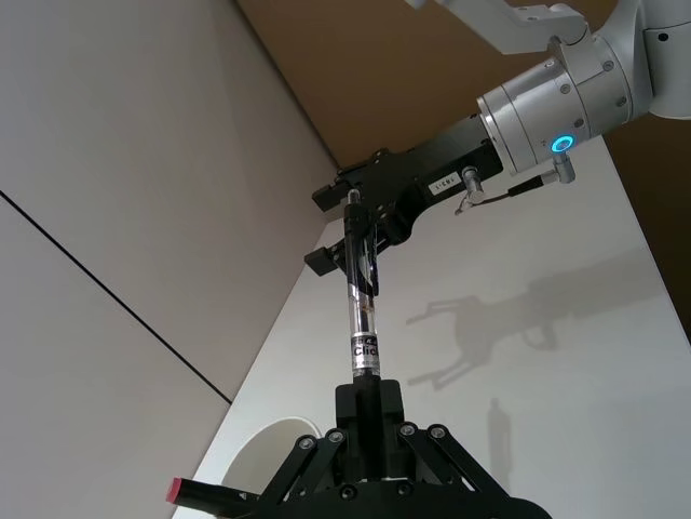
farther one between the spot at pixel <649, 370> and the spot at pixel <393, 255>: The spot at pixel <393, 255>.
farther one between the spot at pixel <398, 332> and the spot at pixel <525, 368>: The spot at pixel <398, 332>.
farther one between the spot at pixel <102, 145> and the spot at pixel <40, 261>: The spot at pixel <102, 145>.
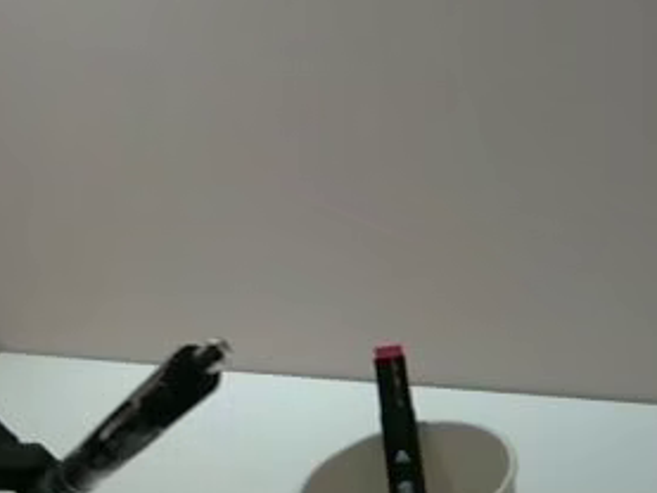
farther one between the spot at pixel <641, 138> and the spot at pixel <480, 363>: The spot at pixel <480, 363>.
farther one between the spot at pixel <231, 143> and the spot at pixel <43, 181>: The spot at pixel <43, 181>.
farther one between the spot at pixel <371, 228> and the spot at pixel <183, 290>: The spot at pixel <183, 290>.
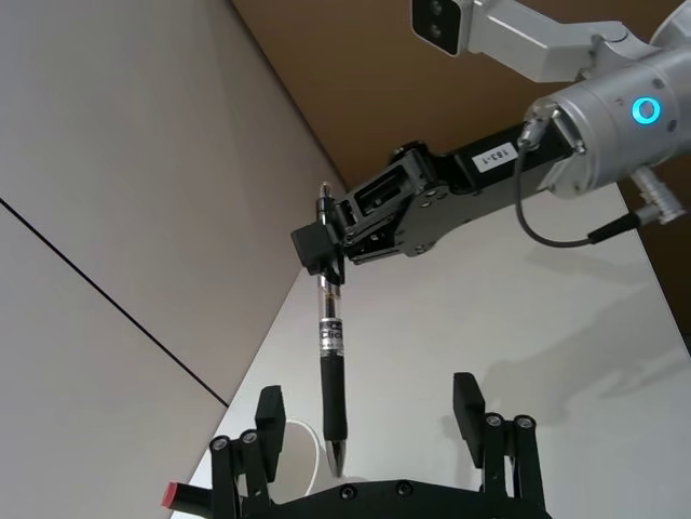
farther one between the spot at pixel <622, 42> and the spot at pixel <587, 300>: The spot at pixel <587, 300>.
farther one between the spot at pixel <576, 149> and the spot at pixel <69, 111>: The spot at pixel <69, 111>.
farther one between the spot at pixel <272, 105> and the spot at pixel <205, 367>: The spot at pixel <272, 105>.
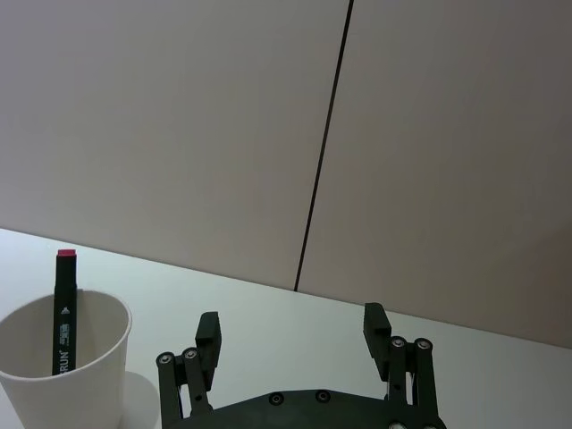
farther one between the spot at pixel <461, 414> and the cup at <63, 376>: The spot at pixel <461, 414>.
